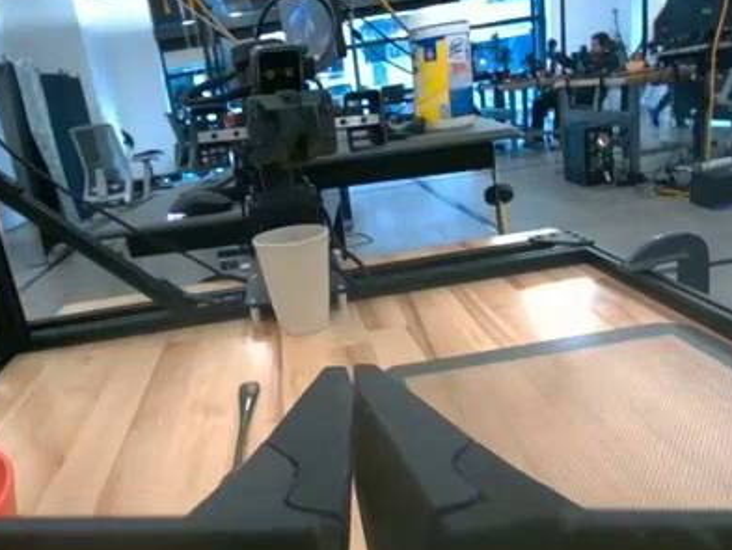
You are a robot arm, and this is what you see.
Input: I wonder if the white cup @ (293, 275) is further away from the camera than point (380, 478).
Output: yes
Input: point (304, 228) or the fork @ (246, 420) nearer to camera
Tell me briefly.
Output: The fork @ (246, 420).
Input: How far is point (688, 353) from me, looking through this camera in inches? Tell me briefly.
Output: Approximately 21.2 inches.
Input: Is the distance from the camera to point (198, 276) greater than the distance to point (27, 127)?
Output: no
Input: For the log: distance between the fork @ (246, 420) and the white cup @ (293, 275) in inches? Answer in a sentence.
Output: The distance is about 7.3 inches.
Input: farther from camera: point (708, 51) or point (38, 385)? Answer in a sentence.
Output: Point (708, 51) is farther.
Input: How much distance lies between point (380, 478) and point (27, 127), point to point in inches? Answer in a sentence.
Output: They're about 207.5 inches apart.
